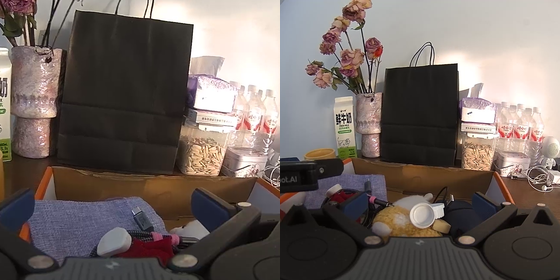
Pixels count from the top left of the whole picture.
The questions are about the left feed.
What distance is the purple cloth at pixel (81, 219) from the camera at? Roughly is fine.
Answer:
approx. 211 millimetres
Kindly provide the distance between the purple cloth at pixel (81, 219) and the point at (8, 240). Roughly is fine.
Answer:
approx. 153 millimetres
what depth is the point at (8, 240) at
Roughly is fine.
Answer:
approx. 64 millimetres
Can you tell how far the point at (187, 129) is from the camera? Roughly is fine.
Answer:
approx. 527 millimetres
Could you work out the distance between the point at (178, 215) and the point at (262, 13)? Roughly is fine.
Answer:
approx. 610 millimetres
The point at (178, 215) — depth? Roughly is fine.
Answer:
approx. 360 millimetres
Which of the point at (266, 107) and the point at (72, 239) is at the front, depth-wise?
Answer:
the point at (72, 239)
What's the z-distance of the point at (121, 71) from the camera? Roughly is fine.
Answer:
approx. 481 millimetres
